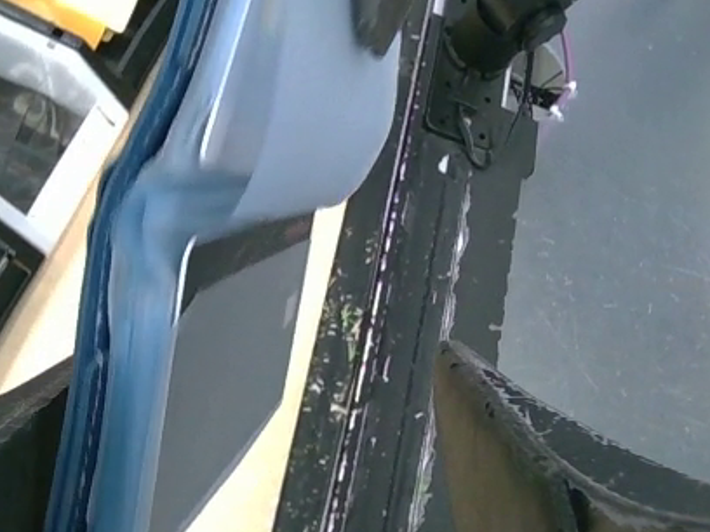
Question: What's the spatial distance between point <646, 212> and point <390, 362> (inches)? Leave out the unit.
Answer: 12.1

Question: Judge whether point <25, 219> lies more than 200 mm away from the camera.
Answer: Yep

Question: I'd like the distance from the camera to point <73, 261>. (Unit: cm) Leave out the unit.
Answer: 47.1

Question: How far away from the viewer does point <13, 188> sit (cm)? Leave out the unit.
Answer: 44.7

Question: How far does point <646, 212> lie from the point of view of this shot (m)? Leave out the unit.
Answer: 0.659

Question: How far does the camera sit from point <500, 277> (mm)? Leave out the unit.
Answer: 582

